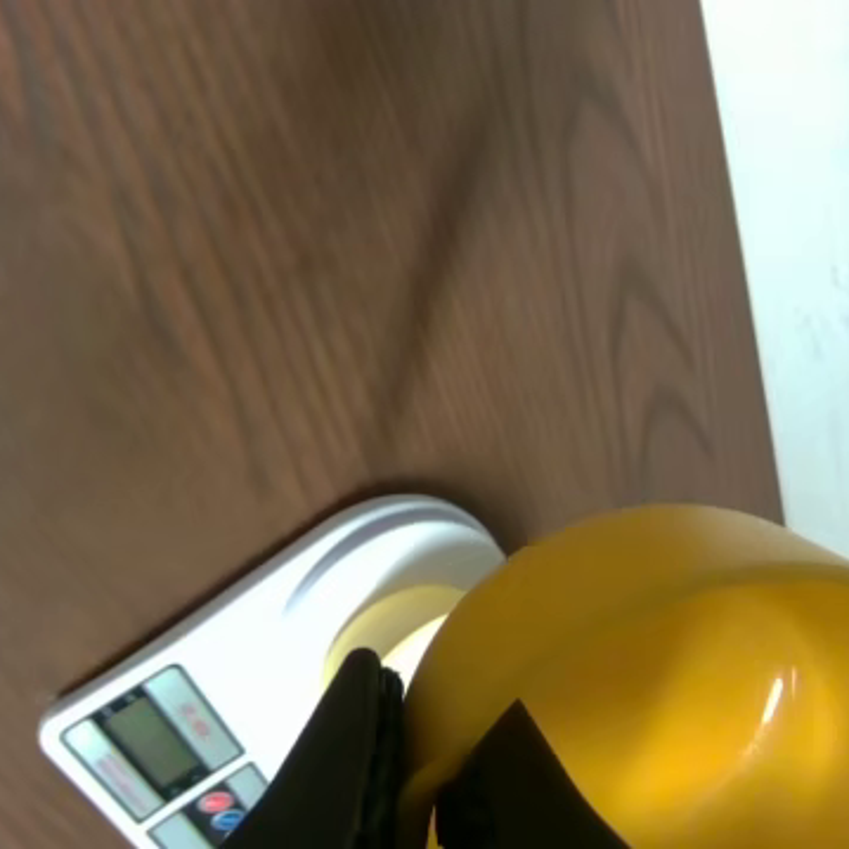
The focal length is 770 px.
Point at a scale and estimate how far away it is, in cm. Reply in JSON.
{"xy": [169, 739], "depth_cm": 33.8}
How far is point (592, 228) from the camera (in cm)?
41.9
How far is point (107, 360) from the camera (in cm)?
29.8
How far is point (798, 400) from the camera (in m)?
0.54
